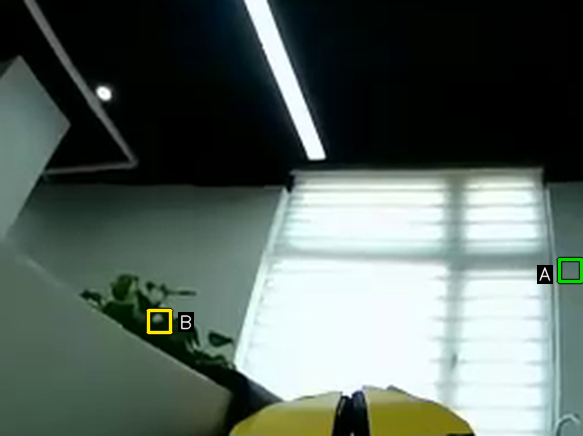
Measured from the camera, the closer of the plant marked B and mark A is the plant marked B.
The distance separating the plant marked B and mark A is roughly 2.30m.
